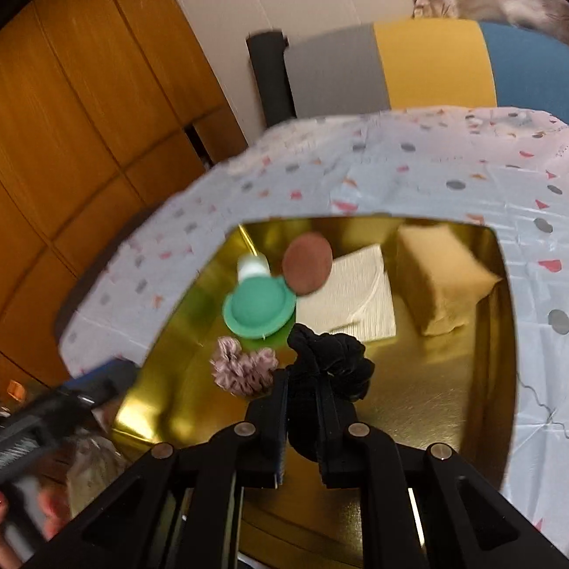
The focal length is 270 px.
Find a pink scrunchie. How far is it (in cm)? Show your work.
Position in the image: (244, 366)
Edges: (235, 396), (248, 351)
Size in pixels = sqrt((248 - 235)**2 + (396 - 351)**2) = 47 px
Real size ~ 4.0 cm
Distance from the camera = focal length * real size / size in pixels = 270 * 4.0 / 47 = 23.0 cm
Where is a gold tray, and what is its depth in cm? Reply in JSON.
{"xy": [445, 394], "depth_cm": 16.7}
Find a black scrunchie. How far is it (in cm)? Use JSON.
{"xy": [327, 359], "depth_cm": 11.6}
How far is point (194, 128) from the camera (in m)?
1.001
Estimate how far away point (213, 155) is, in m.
1.138
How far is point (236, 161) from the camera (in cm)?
71.5
